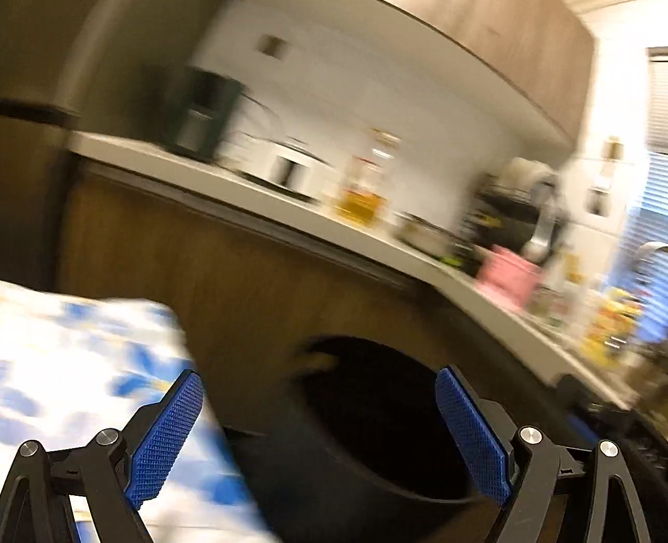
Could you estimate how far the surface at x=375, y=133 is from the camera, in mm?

approx. 1017 millimetres

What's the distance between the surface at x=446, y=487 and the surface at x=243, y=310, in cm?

approx. 60.1 centimetres

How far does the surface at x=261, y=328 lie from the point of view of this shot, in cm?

approx. 76.0 centimetres

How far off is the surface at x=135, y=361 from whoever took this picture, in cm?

approx. 25.8 centimetres

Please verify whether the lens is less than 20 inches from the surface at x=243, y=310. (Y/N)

N

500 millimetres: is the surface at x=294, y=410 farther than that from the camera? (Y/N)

N

